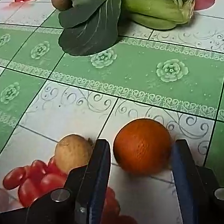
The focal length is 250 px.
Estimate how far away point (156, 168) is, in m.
0.123
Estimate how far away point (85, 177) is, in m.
0.089
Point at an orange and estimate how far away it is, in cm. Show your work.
Location: (142, 146)
Edge pixels: (142, 118), (142, 176)
Apparent size = 176 - 118 = 58 px
Real size ~ 3.0 cm
Distance = focal length * real size / apparent size = 250 * 3.0 / 58 = 12.9 cm
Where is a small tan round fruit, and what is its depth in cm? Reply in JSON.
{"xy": [73, 151], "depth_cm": 12.9}
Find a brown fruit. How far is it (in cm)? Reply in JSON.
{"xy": [60, 0], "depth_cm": 25.1}
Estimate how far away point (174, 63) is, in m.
0.186
